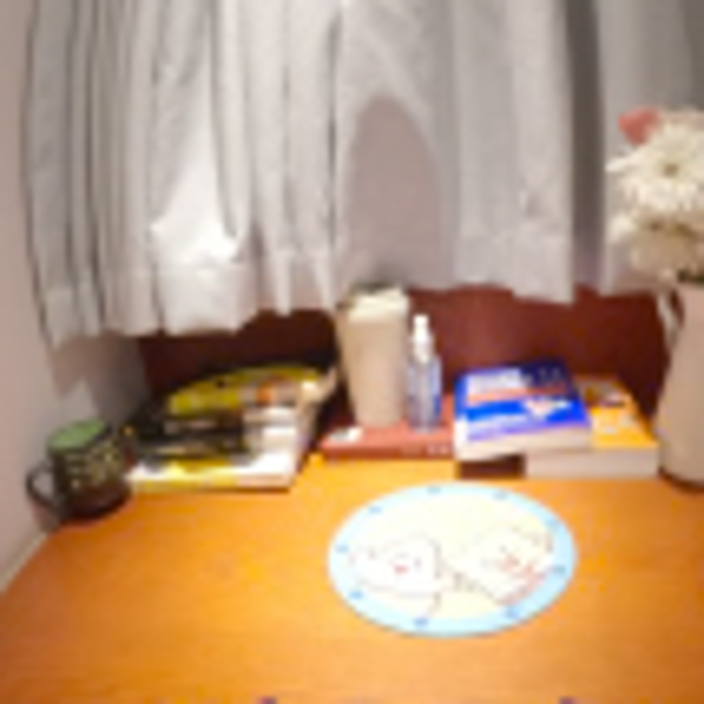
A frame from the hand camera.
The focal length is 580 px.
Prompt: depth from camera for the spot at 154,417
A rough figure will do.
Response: 28 inches

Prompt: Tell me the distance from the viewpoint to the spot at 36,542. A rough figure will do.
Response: 23 inches

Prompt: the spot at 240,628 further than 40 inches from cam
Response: nope

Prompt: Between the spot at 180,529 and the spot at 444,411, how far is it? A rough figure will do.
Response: 14 inches

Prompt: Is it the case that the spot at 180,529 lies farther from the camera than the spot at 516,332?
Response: nope

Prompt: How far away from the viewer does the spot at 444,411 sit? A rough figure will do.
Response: 28 inches

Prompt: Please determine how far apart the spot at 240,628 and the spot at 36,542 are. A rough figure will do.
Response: 13 inches

